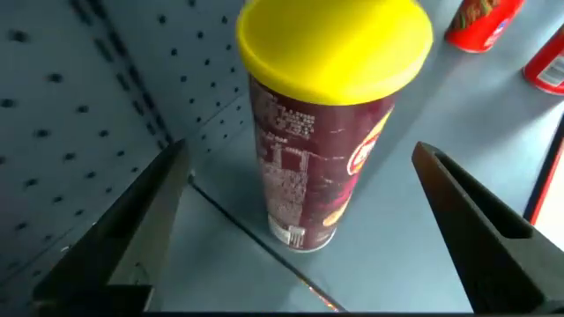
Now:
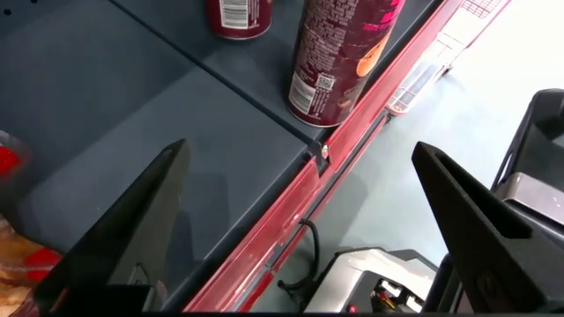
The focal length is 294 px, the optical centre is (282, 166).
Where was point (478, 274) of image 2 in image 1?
on the gripper
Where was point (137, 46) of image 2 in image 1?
[231, 253]
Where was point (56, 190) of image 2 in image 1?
out of view
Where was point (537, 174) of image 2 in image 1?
out of view
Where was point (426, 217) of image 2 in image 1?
hidden
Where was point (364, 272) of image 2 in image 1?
out of view
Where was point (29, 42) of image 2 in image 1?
hidden
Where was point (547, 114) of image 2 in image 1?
out of view
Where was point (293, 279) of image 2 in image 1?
out of view
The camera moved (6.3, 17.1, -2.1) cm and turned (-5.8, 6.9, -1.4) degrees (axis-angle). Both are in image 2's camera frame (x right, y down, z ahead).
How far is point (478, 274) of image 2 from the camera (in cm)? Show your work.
Same point in image 1: it moves with the camera, so can't triangulate
Depth by eye: about 8.7 cm
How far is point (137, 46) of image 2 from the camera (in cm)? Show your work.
Same point in image 1: (231, 253)
Lens distortion: small
Corrected for the turn = (231, 253) rotated by (5.8, -6.9, 1.4) degrees = (193, 222)
Disparity in y = 222 - 46 = 176 px
Pixels from centre = 222 - 166 = 56 px
Depth = (focal length * move down - pixels from centre * move ahead) / disparity = (294 * 17.1 - 56 * (-2.1)) / 176 = (5027.4 - (-117.6)) / 176 = 5145 / 176 = 29.2 cm
